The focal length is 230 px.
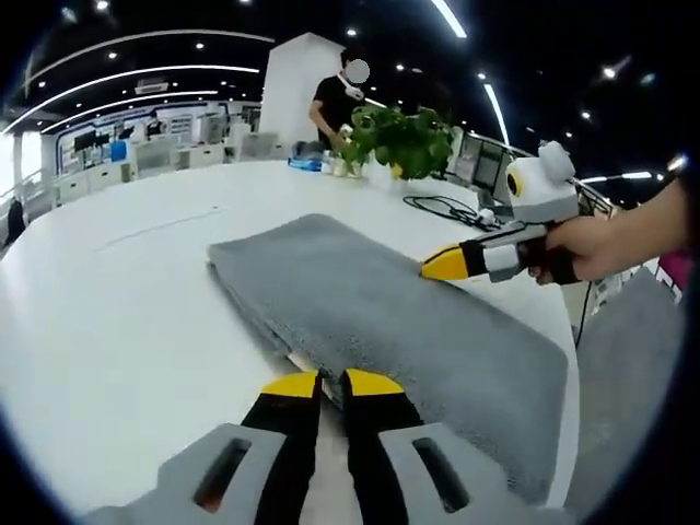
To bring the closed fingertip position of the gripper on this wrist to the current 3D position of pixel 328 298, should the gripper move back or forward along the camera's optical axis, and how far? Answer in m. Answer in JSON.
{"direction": "forward", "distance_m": 0.047}

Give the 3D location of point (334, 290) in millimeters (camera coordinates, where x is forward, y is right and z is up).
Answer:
(181, -6, -19)

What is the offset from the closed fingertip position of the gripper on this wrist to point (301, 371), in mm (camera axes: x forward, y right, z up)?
(11, -23, -16)

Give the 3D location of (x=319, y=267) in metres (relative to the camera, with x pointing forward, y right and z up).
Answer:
(0.209, -0.019, -0.001)

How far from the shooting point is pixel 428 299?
19.5 cm

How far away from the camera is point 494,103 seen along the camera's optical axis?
113.49 inches

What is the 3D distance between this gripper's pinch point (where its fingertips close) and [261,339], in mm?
63

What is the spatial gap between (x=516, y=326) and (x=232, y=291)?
27.4 centimetres

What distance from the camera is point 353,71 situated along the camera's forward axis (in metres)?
1.21

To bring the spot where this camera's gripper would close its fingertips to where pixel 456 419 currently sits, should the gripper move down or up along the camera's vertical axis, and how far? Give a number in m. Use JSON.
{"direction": "down", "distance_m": 0.035}

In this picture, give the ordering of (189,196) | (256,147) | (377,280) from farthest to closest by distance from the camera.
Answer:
(256,147) → (189,196) → (377,280)

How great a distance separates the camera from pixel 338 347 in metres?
0.13

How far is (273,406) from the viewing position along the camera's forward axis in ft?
0.23

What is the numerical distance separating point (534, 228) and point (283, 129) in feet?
10.75

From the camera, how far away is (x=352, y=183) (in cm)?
71.2

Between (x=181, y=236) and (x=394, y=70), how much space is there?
15.137 feet

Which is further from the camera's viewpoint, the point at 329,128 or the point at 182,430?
the point at 329,128

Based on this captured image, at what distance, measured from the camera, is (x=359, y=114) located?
65.1cm

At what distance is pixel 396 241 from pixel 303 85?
10.359 feet

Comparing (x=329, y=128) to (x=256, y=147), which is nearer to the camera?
(x=329, y=128)

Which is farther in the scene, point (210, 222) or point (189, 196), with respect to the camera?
point (189, 196)

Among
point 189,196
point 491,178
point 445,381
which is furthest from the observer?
point 491,178

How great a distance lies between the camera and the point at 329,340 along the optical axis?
13.7 centimetres

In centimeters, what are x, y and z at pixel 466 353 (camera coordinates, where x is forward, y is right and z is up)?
(14.4, 9.2, -6.4)

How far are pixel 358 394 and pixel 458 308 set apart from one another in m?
0.15

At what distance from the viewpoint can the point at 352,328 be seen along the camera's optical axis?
0.15 m

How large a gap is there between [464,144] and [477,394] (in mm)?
6827
